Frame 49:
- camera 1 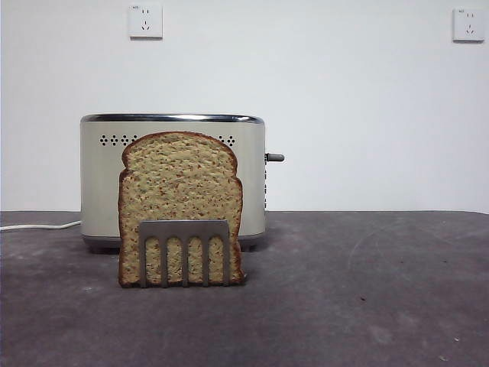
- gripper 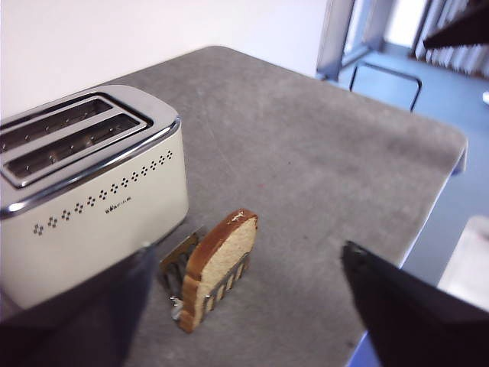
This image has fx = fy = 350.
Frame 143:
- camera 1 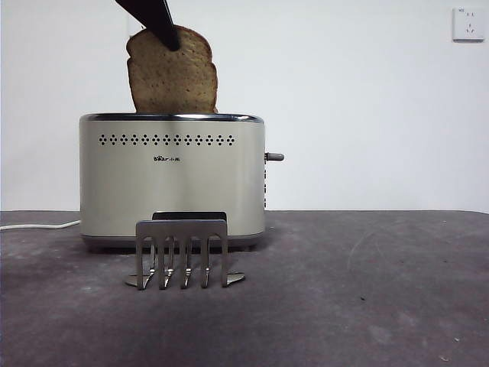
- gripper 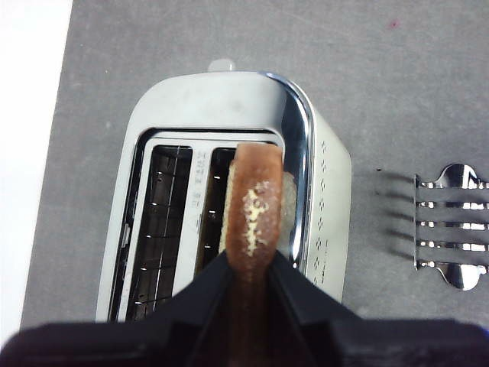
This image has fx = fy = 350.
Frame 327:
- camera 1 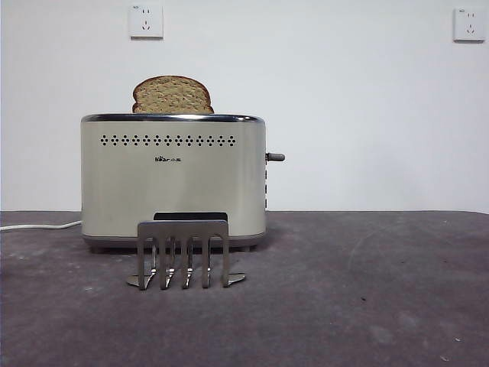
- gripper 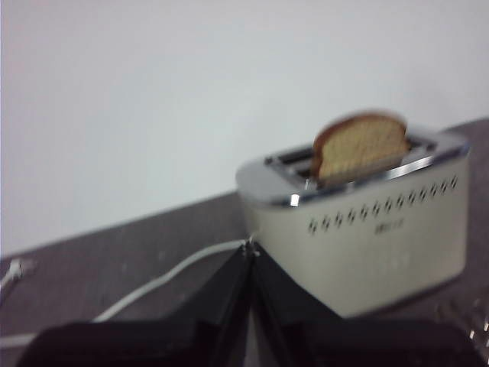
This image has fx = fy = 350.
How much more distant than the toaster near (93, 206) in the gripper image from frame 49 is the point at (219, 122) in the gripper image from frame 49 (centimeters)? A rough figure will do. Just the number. 40
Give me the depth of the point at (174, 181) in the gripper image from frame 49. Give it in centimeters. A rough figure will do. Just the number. 45
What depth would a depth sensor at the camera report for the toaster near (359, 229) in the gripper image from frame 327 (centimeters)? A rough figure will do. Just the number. 34
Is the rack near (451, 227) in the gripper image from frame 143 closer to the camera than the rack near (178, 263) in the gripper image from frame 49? Yes.
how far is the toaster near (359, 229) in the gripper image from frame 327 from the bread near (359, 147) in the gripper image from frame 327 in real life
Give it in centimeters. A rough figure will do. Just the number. 8
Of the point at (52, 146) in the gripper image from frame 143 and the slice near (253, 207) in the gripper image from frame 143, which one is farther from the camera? point at (52, 146) in the gripper image from frame 143
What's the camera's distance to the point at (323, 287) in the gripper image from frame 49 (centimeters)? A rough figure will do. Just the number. 46
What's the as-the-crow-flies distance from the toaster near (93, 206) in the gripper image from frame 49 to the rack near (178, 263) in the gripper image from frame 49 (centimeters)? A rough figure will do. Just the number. 16
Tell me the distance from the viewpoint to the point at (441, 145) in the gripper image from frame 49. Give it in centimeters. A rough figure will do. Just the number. 73
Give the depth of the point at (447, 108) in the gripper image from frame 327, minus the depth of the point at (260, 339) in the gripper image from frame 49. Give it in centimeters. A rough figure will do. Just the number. 49
